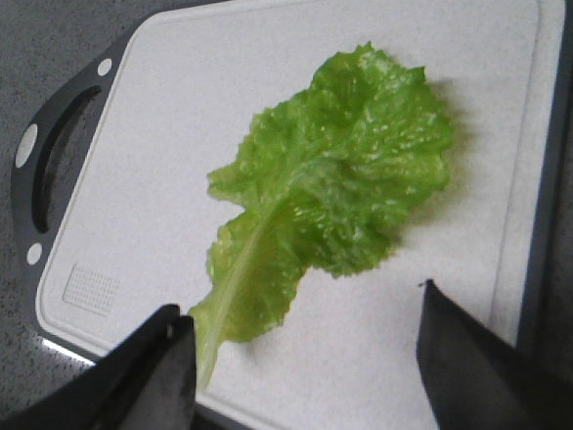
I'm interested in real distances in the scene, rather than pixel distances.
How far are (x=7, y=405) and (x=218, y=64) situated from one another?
10.32 inches

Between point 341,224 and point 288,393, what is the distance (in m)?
0.08

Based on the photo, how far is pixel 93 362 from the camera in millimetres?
289

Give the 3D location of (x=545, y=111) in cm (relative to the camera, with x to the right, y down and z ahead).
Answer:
(10.6, -4.2, 19.6)

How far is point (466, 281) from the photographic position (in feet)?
0.63

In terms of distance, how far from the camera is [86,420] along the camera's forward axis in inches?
2.76

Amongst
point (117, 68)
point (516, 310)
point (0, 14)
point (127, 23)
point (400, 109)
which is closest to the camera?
point (516, 310)

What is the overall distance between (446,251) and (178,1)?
288 mm

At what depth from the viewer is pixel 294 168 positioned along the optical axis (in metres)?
0.23

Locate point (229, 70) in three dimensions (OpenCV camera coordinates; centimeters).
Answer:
(-3.6, -9.2, 30.6)

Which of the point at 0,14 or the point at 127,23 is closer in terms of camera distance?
the point at 127,23

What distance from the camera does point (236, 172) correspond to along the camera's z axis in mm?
258

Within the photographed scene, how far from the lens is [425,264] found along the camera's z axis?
0.20 metres

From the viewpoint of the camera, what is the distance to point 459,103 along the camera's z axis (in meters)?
0.22

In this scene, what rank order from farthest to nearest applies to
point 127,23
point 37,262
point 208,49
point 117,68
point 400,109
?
point 127,23 → point 117,68 → point 37,262 → point 208,49 → point 400,109

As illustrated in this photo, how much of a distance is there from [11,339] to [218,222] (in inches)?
7.39

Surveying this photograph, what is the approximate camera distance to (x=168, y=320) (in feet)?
0.34

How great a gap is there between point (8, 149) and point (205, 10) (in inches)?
8.92

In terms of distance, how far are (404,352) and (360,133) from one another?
0.10 meters

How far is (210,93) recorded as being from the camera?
0.31 meters

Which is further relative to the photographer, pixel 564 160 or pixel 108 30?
pixel 108 30

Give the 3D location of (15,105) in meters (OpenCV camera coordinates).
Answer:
(-0.250, -0.101, 0.450)
